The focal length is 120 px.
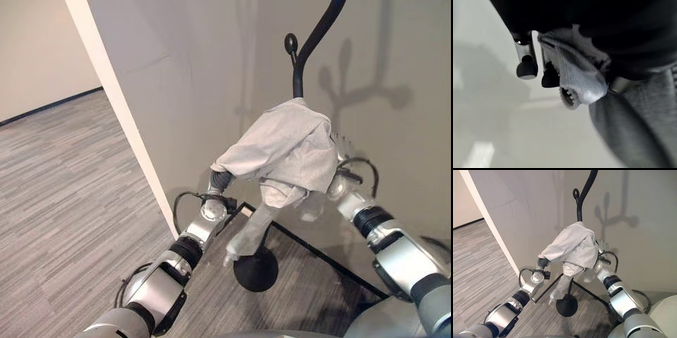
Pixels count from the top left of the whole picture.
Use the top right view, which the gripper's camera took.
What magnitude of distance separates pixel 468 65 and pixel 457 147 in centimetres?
32.0

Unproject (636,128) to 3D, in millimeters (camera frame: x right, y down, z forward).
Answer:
(62, 38, 101)

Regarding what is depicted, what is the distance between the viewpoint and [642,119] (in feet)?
0.328

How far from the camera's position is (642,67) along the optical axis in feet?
0.223

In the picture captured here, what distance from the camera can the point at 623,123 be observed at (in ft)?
0.344

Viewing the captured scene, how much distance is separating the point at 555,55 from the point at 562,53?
0.035 ft

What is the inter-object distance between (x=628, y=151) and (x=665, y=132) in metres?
0.033

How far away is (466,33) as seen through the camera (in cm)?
32.9

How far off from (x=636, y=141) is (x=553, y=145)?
379 millimetres

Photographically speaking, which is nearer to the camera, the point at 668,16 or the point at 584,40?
the point at 668,16

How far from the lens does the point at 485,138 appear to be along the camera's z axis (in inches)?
18.51

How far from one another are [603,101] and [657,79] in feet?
0.141

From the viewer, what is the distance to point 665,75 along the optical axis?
0.275ft

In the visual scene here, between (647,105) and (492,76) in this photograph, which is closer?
(647,105)

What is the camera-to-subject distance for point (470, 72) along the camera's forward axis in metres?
0.453

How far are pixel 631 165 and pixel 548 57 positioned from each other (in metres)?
0.118

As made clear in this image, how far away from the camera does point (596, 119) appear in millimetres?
117

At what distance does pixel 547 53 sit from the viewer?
10.3cm

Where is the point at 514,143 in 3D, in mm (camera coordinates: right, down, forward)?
(-191, 223, 446)

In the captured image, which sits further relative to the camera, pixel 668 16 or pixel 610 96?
pixel 610 96

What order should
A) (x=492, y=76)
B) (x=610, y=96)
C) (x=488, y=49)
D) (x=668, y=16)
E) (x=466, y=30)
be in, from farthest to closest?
(x=492, y=76) → (x=488, y=49) → (x=466, y=30) → (x=610, y=96) → (x=668, y=16)

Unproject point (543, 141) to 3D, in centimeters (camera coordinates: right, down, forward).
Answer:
(-7.8, 21.3, 43.7)

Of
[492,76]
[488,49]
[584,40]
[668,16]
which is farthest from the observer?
[492,76]
